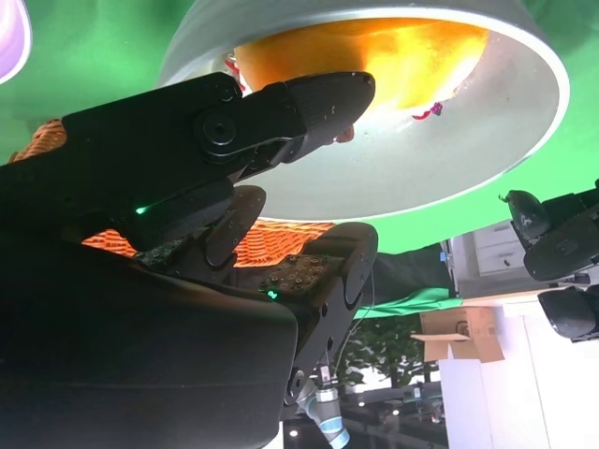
When you look at this photo, can you tell me which of the two, the point at (194, 27) or the point at (208, 187), is positioned farther away from the camera that took it?
the point at (194, 27)

When you look at this photo, can you tell me which of the two, the point at (489, 114) or the point at (404, 94), is positioned farther away from the camera that took it?
the point at (489, 114)

When you look at this photo, can you tell me which of the two, the point at (489, 246) or the point at (344, 436), is positioned farther away from the camera that took it?
the point at (489, 246)

Find the distance between the point at (499, 300) and the camera. I need it in millimetres. No need to be exact.
1972 mm

how far is the point at (194, 27) from the point at (499, 300) in real life
I need it in millimetres. No need to be exact.
2209 mm

If you measured straight from the point at (208, 187) to the point at (404, 94) with a ruler, what would you get? I need it in millimetres. No need to be exact.
100 mm

What is the distance between the point at (489, 246) and the point at (489, 114), measured point to point? I need it in millimetres. No need to be exact.
2109 mm

